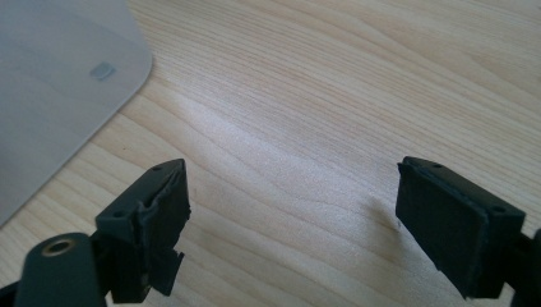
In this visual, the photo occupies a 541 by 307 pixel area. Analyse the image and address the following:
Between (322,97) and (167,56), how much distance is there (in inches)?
3.54

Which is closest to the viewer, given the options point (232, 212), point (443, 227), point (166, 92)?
point (443, 227)

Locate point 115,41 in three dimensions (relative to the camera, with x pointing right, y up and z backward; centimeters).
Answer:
(-8.3, 6.0, -14.8)

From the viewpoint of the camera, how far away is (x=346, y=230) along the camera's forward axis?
4.15 inches

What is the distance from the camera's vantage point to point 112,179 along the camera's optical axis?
0.399ft

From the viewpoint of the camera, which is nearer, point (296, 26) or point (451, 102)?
point (451, 102)

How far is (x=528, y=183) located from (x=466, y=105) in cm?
4.1

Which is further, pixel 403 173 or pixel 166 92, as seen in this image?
pixel 166 92

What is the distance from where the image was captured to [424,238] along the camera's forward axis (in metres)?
0.078

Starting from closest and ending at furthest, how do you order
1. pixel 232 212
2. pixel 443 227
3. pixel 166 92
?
1. pixel 443 227
2. pixel 232 212
3. pixel 166 92

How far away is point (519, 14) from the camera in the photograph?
0.511 ft

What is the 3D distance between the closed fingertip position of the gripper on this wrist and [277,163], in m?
0.010

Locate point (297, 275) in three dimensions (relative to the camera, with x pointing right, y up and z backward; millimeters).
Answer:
(10, -44, -99)

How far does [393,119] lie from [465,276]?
78mm

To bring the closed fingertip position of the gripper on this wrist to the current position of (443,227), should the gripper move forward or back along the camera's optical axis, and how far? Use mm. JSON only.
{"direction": "back", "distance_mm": 42}

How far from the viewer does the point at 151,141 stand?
130 millimetres

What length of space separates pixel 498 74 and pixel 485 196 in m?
0.108

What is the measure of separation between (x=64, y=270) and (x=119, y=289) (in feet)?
0.054

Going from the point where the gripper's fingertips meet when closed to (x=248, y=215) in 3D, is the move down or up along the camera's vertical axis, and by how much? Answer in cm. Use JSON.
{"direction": "down", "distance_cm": 1.8}

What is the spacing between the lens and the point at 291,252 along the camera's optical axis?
0.103 m

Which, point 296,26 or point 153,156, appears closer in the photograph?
point 153,156

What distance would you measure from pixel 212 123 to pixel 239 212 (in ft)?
0.152

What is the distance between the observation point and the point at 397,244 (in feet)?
0.335

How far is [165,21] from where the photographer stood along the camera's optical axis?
172 mm

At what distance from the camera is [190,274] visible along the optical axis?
0.101m

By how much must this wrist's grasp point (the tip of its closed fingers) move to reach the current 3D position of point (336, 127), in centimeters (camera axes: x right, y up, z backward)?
(2.2, 1.9, -1.5)

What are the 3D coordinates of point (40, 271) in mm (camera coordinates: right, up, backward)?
(-43, -22, -51)
